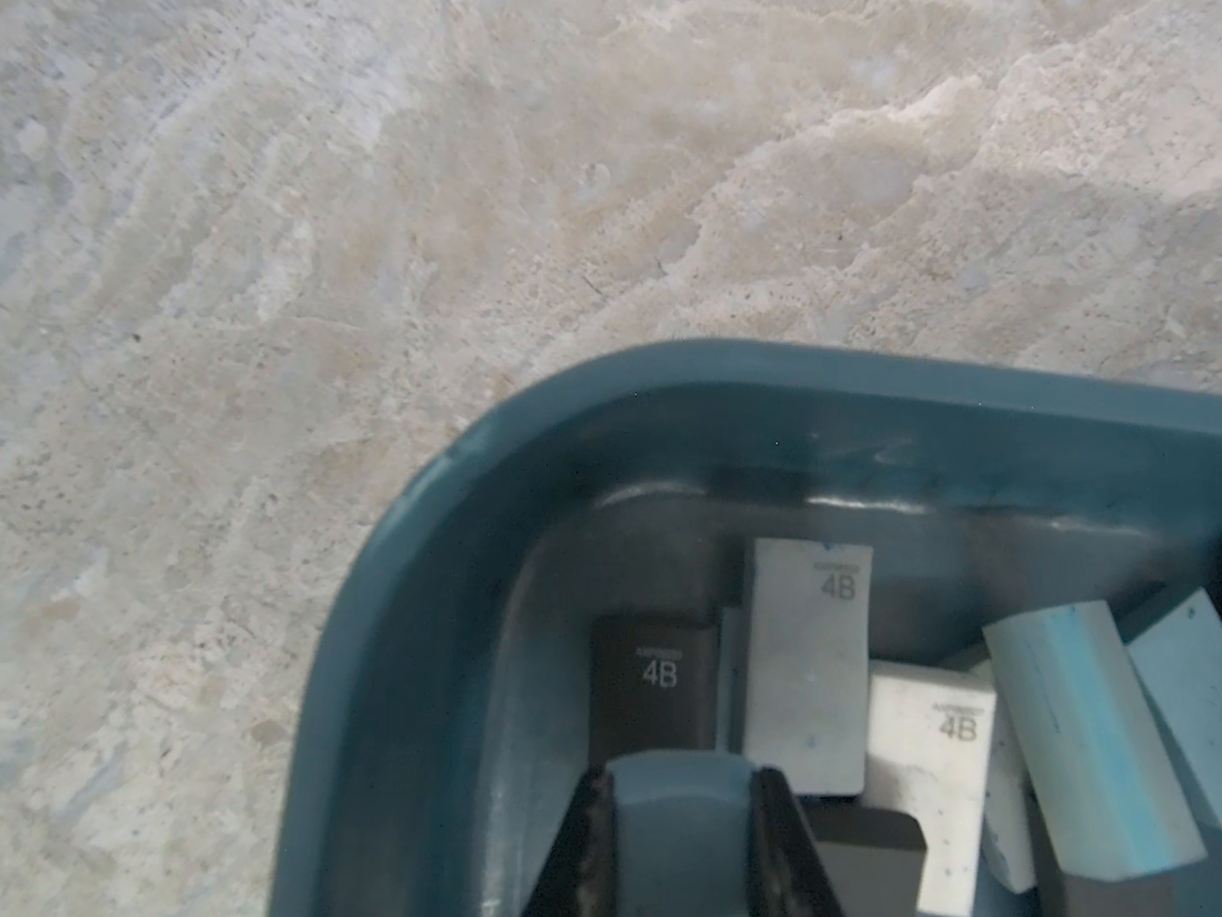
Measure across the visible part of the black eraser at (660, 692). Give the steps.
Physical span ≈ 2.5 cm
Opposite edges: (591, 691), (714, 693)
Span in the image = √((714 − 591)² + (693 − 691)²) = 123 px
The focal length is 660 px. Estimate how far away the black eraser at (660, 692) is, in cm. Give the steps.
Distance from the camera = focal length × physical span / span in the image = 660 × 2.5 / 123 = 13.4 cm
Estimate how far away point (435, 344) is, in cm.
14.3
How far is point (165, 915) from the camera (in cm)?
12.9
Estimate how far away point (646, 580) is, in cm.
14.0
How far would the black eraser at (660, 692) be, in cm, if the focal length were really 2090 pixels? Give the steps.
Distance from the camera = focal length × physical span / span in the image = 2090 × 2.5 / 123 = 42.5 cm
